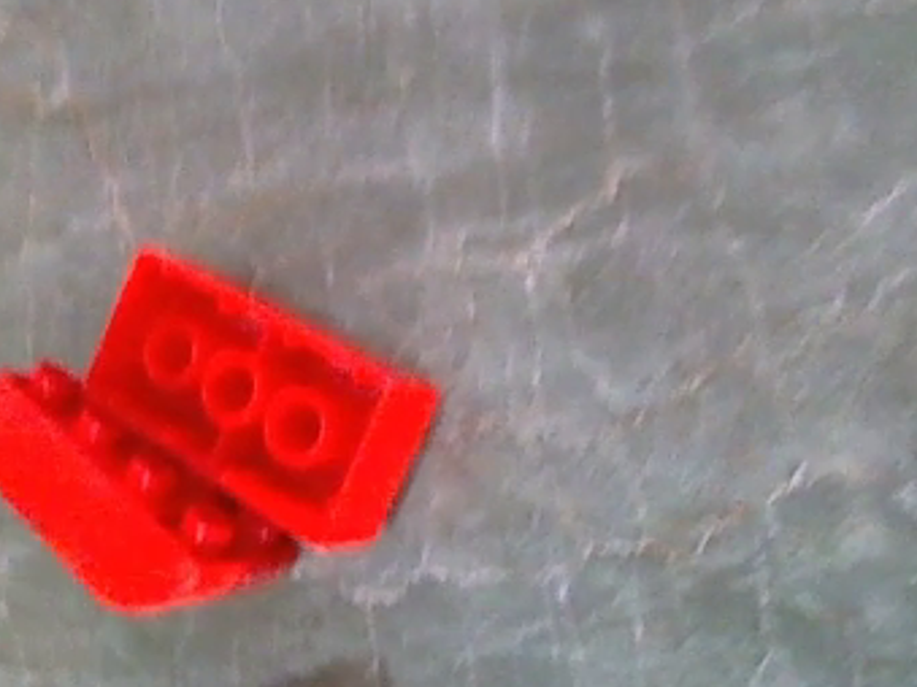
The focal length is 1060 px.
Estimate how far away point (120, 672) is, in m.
0.23
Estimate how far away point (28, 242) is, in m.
0.25
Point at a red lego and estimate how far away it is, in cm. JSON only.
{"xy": [228, 431], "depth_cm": 19.6}
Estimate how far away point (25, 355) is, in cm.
25.0
